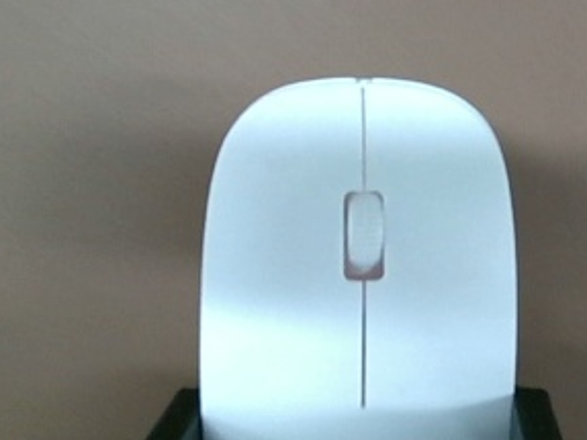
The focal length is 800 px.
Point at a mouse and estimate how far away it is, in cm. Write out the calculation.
Location: (358, 293)
Edges: (201, 344), (514, 344)
Apparent size = 514 - 201 = 313 px
Actual size: about 5.6 cm
Depth = focal length * actual size / apparent size = 800 * 5.6 / 313 = 14.3 cm
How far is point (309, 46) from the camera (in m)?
0.200
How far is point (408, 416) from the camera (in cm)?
14.1
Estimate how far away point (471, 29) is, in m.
0.204
